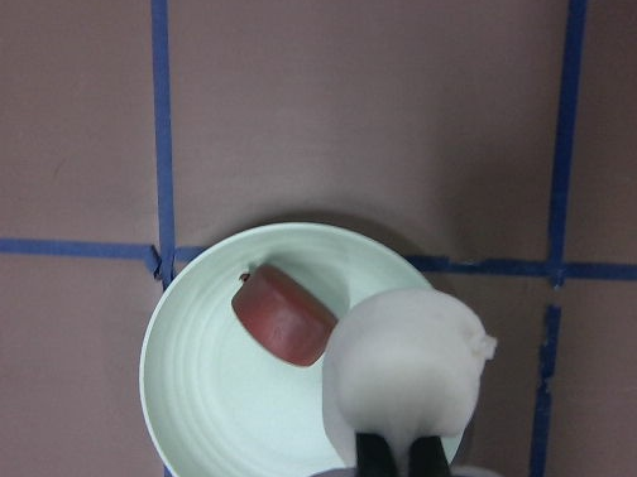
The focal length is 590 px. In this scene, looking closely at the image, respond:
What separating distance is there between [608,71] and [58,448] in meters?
0.425

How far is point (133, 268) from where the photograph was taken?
381mm

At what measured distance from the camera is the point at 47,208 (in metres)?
0.382

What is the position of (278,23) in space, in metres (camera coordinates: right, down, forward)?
(-0.023, -0.126, 0.343)

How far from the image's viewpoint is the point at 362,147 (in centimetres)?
34.8

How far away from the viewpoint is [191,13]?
0.349 metres

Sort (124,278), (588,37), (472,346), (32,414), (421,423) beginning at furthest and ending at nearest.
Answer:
(32,414) > (124,278) > (588,37) > (472,346) > (421,423)

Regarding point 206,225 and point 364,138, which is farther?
point 206,225

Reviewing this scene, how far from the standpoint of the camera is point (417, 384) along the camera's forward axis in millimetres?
162

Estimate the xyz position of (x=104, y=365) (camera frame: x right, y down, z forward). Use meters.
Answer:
(-0.141, 0.084, 0.395)

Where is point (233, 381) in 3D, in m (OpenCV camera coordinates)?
(-0.054, 0.092, 0.378)

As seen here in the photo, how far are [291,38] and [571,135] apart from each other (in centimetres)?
17.2

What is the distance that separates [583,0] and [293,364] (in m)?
0.260

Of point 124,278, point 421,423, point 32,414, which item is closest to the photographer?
point 421,423

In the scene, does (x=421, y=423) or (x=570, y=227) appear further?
(x=570, y=227)

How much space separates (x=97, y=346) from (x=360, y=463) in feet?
1.006

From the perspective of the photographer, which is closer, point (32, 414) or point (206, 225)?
point (206, 225)

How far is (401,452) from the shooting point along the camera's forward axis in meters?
0.148

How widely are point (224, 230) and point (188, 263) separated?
3.3 centimetres

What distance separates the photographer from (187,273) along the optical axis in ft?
1.135

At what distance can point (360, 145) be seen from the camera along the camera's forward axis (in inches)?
13.70

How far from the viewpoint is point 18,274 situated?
39.3 cm

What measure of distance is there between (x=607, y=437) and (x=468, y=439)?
0.280 feet
